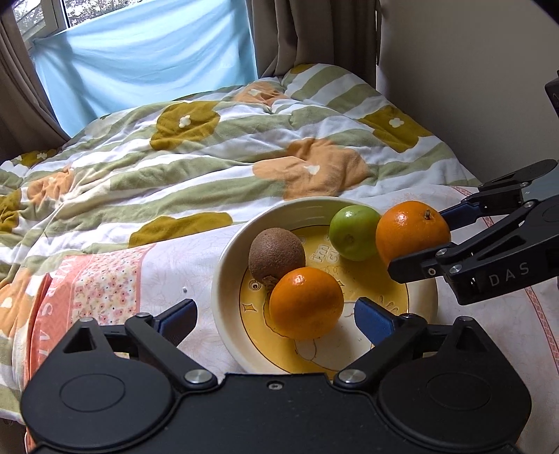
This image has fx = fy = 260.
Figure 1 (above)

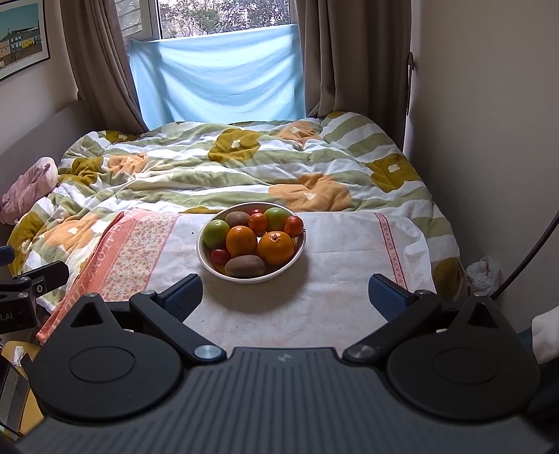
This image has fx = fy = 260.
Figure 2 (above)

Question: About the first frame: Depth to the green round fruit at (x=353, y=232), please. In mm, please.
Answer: 232

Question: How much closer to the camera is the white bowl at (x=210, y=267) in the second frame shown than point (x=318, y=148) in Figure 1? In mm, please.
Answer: 253

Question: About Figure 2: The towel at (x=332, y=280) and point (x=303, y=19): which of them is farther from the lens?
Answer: point (x=303, y=19)

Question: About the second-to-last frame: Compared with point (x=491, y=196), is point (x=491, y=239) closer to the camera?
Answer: yes

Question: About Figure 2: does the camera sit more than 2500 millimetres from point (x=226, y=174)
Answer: no

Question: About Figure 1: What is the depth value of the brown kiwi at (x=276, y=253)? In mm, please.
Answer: 225

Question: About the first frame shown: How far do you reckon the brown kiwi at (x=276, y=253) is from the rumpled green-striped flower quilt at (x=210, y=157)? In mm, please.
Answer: 567

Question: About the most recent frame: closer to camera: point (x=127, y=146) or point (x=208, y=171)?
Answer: point (x=208, y=171)

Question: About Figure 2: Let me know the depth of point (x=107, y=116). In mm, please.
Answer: 1429

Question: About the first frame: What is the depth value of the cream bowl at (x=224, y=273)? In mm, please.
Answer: 235

